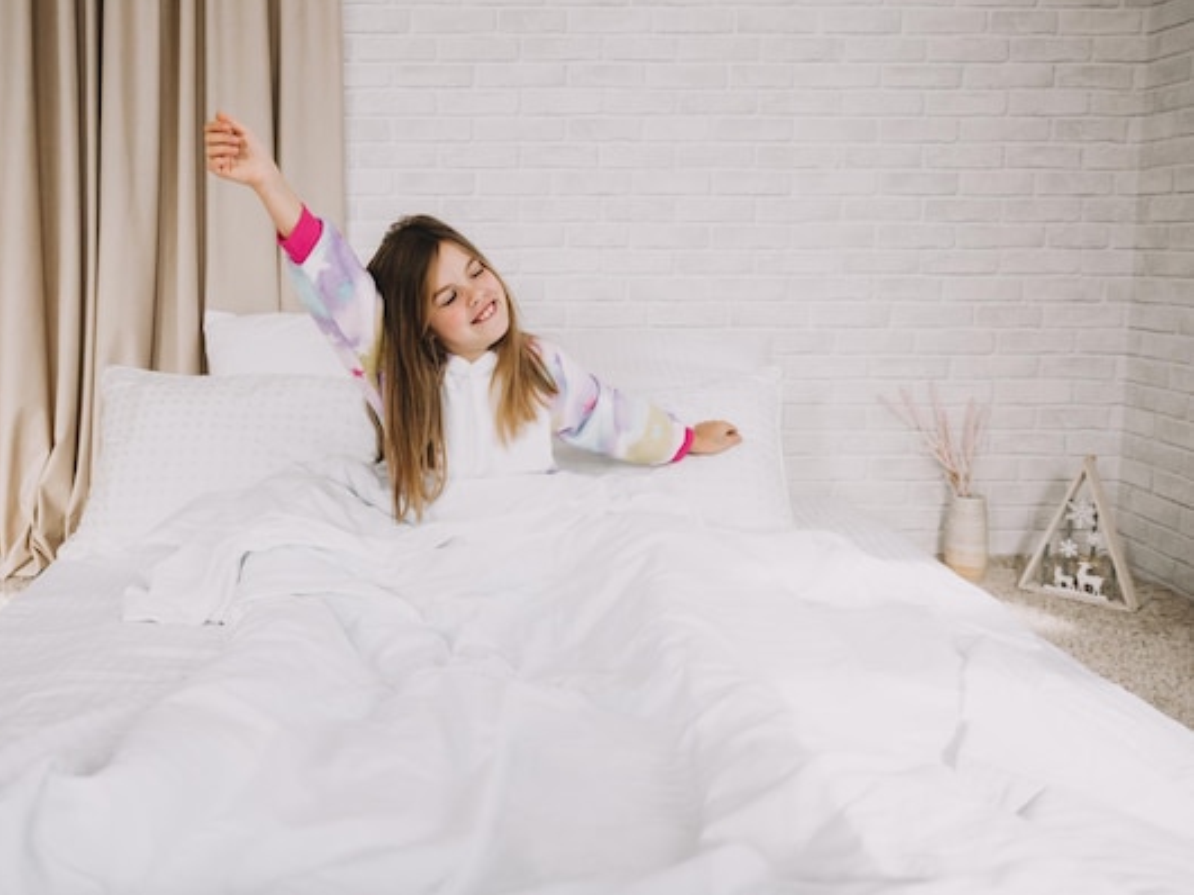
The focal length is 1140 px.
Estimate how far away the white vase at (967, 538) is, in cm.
279.5
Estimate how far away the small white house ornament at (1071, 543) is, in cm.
269.5
